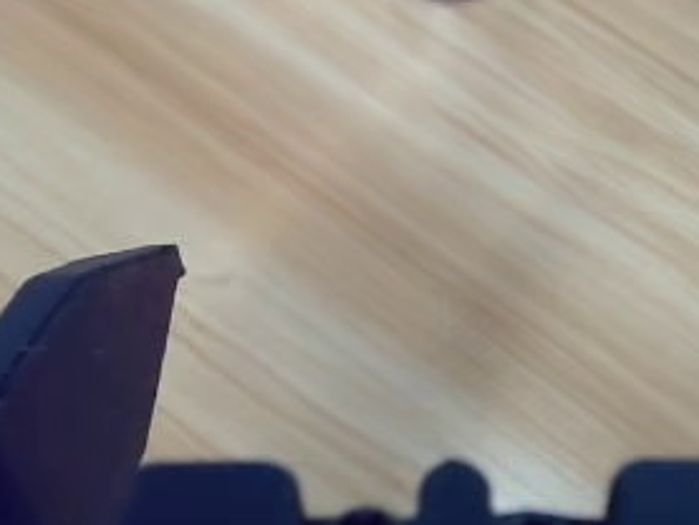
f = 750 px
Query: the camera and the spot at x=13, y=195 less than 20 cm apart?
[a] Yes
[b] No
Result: b
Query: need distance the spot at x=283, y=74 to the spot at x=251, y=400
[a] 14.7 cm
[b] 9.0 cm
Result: a
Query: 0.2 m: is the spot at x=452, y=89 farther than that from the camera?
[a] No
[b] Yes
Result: b
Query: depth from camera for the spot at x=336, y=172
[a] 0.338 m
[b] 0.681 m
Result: a
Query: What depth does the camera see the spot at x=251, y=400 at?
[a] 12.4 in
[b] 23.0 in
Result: a
